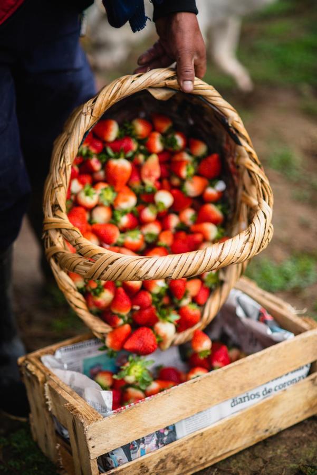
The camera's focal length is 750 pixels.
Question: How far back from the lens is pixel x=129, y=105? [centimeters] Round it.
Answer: 116

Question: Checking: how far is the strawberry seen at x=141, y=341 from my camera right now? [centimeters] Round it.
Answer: 107

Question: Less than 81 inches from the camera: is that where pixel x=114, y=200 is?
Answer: yes

